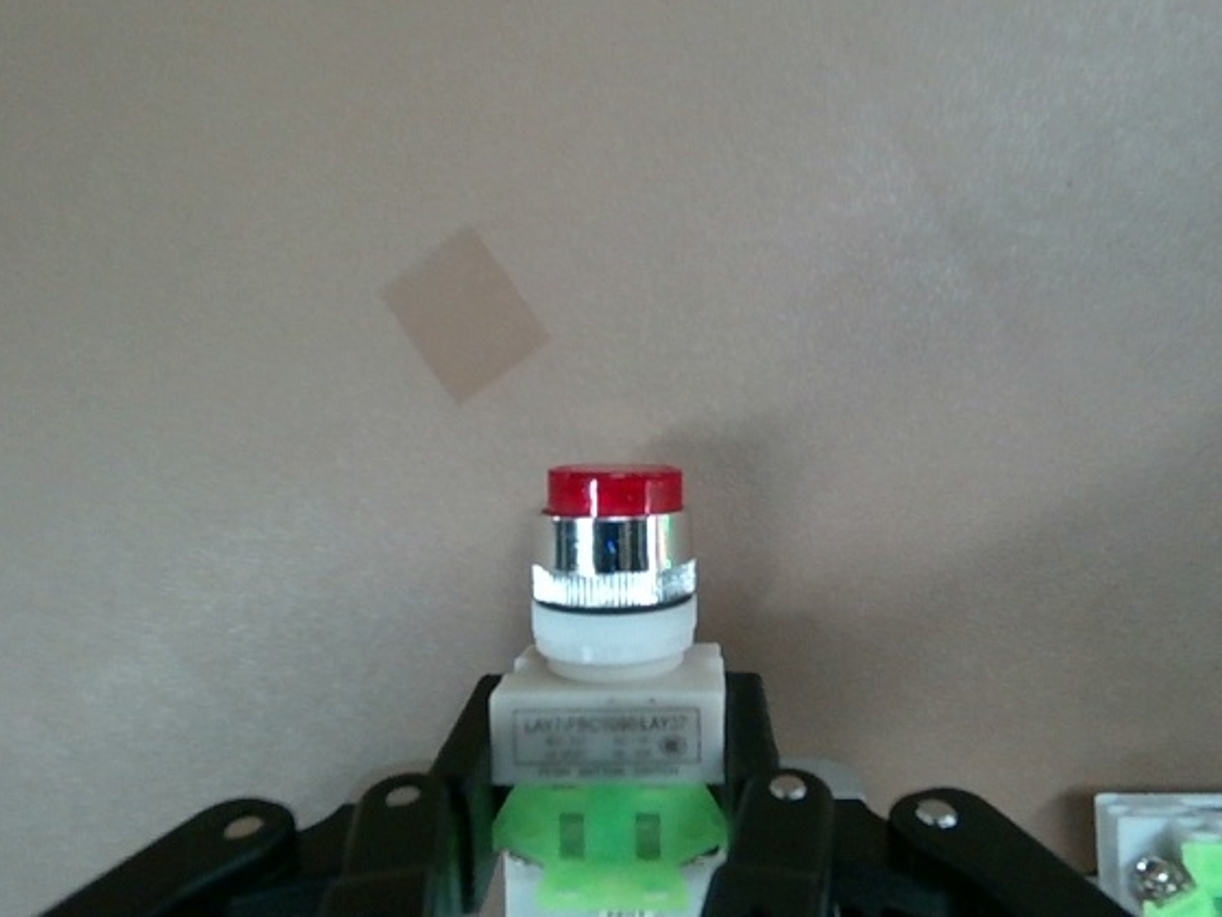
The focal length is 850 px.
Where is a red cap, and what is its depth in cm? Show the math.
Location: (582, 491)
Opposite edges: (547, 490), (682, 490)
Size in the image = 682 - 547 = 135 px
True size ≈ 2.3 cm
Distance = focal length × true size / size in the image = 850 × 2.3 / 135 = 14.5 cm
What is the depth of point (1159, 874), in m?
0.135
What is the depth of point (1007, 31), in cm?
16.6
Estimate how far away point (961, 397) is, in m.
0.163
